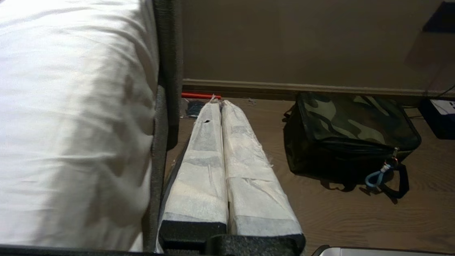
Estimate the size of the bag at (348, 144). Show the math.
Actual span ~ 27.0 cm
Endpoints: (341, 183), (359, 95)
Span in the image = sqrt((359 - 341)**2 + (183 - 95)**2) = 90 px
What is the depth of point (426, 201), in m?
0.787
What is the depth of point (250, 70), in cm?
94.8
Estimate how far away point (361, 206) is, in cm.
77.0
